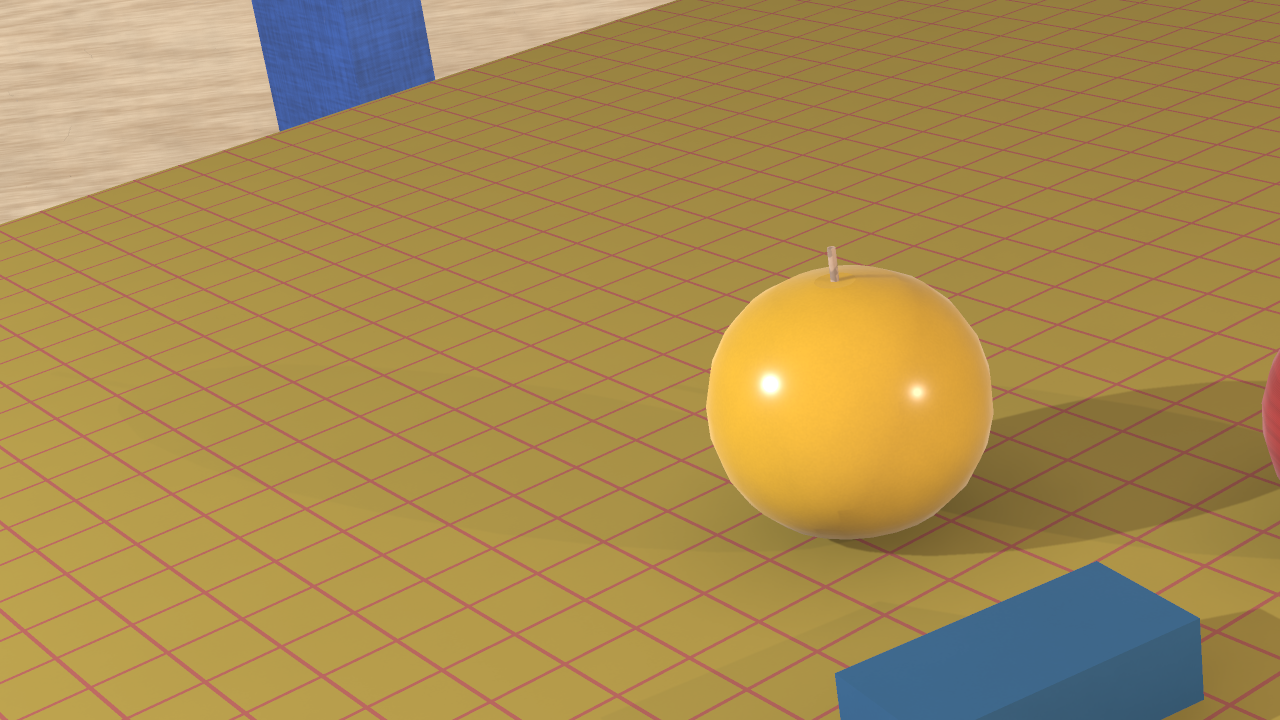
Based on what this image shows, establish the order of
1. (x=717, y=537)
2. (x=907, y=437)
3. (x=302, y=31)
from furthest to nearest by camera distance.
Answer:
(x=302, y=31), (x=717, y=537), (x=907, y=437)

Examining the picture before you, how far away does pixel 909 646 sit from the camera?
0.562 meters

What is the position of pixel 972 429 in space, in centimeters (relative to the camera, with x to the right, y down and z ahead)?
(9.5, 2.0, 63.8)

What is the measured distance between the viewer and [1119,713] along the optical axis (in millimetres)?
550

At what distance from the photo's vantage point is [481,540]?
70.0 cm

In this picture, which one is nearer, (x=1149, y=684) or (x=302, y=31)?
(x=1149, y=684)

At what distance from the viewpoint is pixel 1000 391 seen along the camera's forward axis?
2.447 ft

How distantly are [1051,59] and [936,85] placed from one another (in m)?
0.060

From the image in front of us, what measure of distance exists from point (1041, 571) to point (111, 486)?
33.0cm

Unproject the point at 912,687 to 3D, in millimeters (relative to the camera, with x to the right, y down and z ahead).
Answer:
(66, 79, 544)

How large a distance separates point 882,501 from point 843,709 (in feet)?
0.296

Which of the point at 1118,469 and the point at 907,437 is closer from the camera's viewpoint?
the point at 907,437

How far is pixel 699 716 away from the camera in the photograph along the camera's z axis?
59.0 centimetres

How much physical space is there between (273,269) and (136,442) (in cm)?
16.7

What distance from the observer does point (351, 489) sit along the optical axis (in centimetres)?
74.8

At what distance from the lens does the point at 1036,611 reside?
1.864 feet

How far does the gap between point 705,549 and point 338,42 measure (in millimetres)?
1034

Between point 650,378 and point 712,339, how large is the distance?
0.036m

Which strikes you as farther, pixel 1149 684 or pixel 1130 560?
pixel 1130 560

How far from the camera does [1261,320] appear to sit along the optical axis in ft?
2.519

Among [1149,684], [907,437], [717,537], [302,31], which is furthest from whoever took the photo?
[302,31]

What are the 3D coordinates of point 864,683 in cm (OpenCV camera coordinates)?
(5.5, 7.9, 54.9)

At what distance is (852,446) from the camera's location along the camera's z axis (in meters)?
0.623
